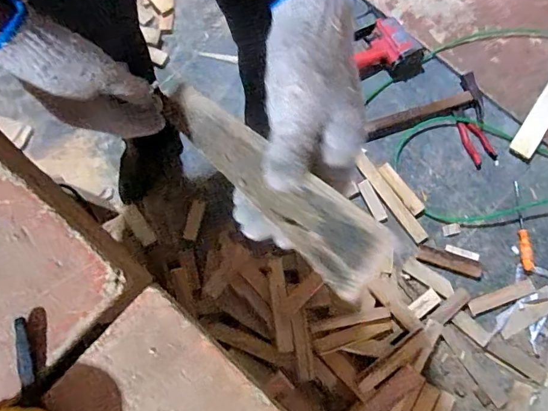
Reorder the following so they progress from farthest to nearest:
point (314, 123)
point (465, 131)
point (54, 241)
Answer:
point (465, 131), point (54, 241), point (314, 123)

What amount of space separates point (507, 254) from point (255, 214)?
0.95m

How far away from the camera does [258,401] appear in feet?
0.90

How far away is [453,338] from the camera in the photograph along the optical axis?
0.99m

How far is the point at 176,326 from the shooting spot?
293 mm

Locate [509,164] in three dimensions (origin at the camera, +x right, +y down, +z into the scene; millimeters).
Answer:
(639, -110, 1090)

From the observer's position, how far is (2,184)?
1.045 ft

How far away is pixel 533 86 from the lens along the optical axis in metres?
1.13

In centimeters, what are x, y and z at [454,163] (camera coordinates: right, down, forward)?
(48.8, -11.3, 110.4)

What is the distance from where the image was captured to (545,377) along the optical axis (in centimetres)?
95.1

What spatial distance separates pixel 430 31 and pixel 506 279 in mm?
720

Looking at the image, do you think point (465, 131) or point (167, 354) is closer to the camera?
point (167, 354)

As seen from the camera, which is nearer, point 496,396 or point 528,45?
point 496,396

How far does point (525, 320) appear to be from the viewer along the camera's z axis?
986 mm

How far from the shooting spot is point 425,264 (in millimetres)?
1051

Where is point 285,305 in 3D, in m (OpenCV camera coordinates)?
(0.030, 0.231, 0.994)

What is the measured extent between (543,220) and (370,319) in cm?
52.4

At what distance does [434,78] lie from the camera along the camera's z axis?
3.787ft

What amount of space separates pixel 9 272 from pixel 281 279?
73.6 cm

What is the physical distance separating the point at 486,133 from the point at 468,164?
10.3cm

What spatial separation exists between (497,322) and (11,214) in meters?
1.03

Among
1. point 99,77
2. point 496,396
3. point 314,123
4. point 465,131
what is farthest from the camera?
point 465,131
